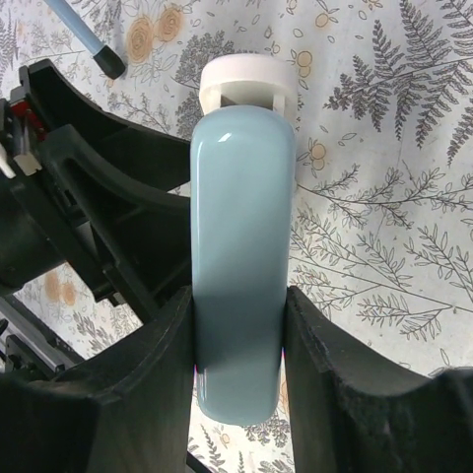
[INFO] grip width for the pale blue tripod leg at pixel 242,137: 2.7 cm
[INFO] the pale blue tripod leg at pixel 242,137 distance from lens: 10.8 cm
